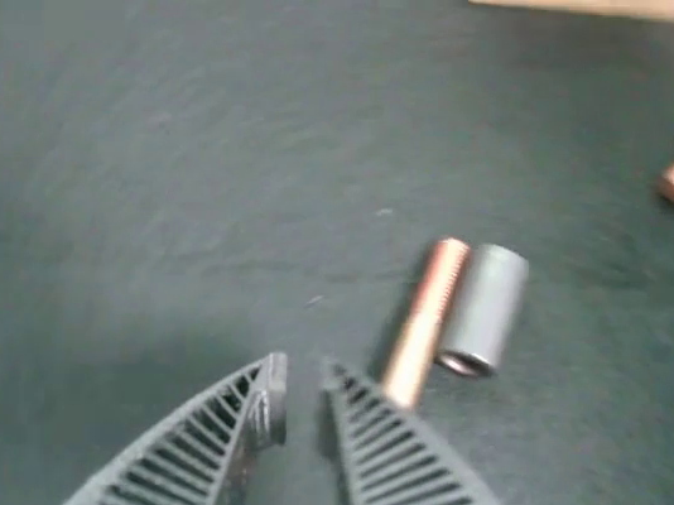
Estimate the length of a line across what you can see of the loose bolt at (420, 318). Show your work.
True size: about 1.1 cm
Edges: (406, 314), (441, 326)
Size in the image = sqrt((441 - 406)^2 + (326 - 314)^2) = 37 px
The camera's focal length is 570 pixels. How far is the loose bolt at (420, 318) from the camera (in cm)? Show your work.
Distance = focal length * true size / size in the image = 570 * 1.1 / 37 = 16.9 cm
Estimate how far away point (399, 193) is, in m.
0.19
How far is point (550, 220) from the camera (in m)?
0.18
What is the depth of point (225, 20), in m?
0.22
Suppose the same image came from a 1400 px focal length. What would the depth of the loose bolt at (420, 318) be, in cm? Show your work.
Distance = focal length * true size / size in the image = 1400 * 1.1 / 37 = 41.6 cm
